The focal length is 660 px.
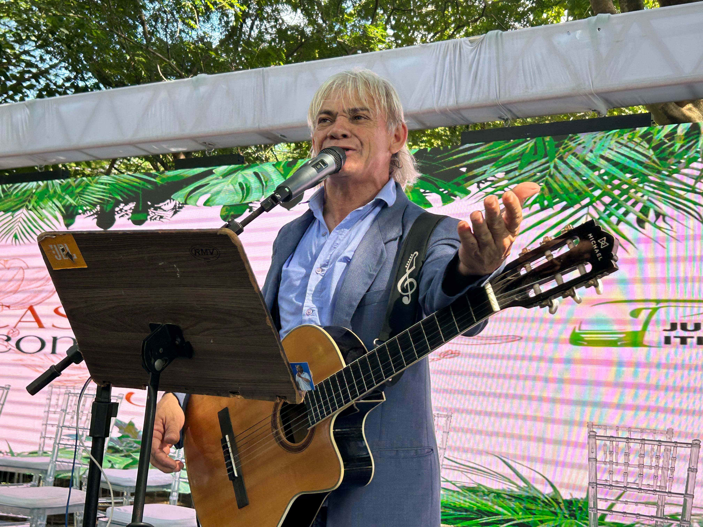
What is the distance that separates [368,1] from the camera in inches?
345

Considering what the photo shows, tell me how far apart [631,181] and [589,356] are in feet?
3.09

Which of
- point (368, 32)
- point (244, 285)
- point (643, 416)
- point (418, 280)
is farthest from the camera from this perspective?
point (368, 32)

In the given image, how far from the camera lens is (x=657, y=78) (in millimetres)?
3193

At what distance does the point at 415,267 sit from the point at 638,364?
229 centimetres

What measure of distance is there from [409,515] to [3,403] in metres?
4.31

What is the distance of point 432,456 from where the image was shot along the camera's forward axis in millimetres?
1541

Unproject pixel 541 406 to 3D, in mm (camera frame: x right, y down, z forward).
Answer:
(1021, 767, 3545)

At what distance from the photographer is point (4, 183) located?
17.5 ft

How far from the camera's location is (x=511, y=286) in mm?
1327

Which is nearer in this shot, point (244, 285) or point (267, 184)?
point (244, 285)

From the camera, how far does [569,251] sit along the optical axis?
4.13 ft

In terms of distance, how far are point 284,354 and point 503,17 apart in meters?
8.05

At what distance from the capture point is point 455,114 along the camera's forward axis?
150 inches

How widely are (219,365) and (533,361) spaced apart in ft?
8.71

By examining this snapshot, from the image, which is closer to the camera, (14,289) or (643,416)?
(643,416)

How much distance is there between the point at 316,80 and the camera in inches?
157

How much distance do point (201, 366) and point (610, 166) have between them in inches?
112

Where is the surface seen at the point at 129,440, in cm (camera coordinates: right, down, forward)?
(-155, 124, 460)

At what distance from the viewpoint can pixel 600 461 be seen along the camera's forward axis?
10.8 ft

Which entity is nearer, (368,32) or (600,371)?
(600,371)

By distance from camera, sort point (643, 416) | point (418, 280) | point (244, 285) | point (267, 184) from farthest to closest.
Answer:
1. point (267, 184)
2. point (643, 416)
3. point (418, 280)
4. point (244, 285)

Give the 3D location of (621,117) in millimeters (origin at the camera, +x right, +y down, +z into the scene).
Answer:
(1405, -761, 3434)
